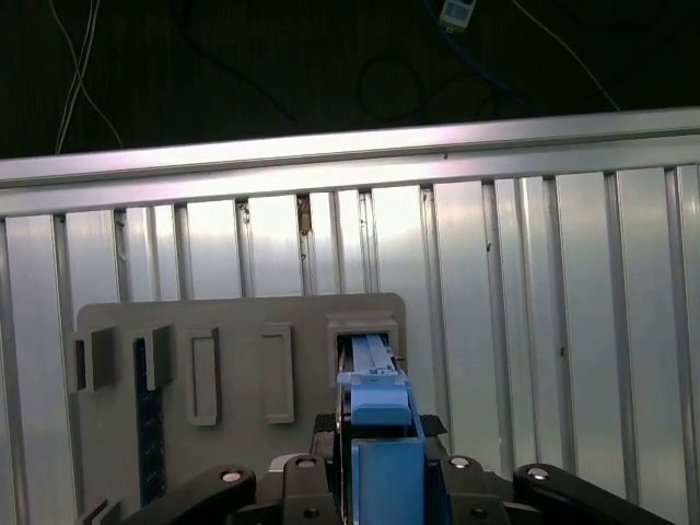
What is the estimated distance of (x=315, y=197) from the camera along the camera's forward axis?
0.924ft

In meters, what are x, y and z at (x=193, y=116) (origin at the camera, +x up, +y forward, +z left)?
(0.391, 1.120, 0.400)

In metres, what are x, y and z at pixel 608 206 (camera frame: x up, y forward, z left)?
(0.040, 0.282, -0.171)

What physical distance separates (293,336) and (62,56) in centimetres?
125.4

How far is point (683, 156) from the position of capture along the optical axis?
27.9 cm

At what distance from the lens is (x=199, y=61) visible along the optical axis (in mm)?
1116

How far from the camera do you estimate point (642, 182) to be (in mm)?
280

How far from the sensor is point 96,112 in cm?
112.0

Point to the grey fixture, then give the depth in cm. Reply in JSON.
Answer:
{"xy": [236, 371], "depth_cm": 27.1}

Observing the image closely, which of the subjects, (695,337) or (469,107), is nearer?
(695,337)

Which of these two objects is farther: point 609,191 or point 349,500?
point 609,191

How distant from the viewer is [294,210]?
28.1cm

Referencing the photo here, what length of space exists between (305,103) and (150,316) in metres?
0.957

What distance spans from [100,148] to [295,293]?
109.1 cm

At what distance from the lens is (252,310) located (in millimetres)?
273

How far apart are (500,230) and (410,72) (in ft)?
3.151

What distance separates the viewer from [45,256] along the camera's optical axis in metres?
0.281

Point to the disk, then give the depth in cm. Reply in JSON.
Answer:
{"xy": [377, 420], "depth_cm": 13.0}

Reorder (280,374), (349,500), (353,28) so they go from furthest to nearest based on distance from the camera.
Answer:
(353,28)
(280,374)
(349,500)
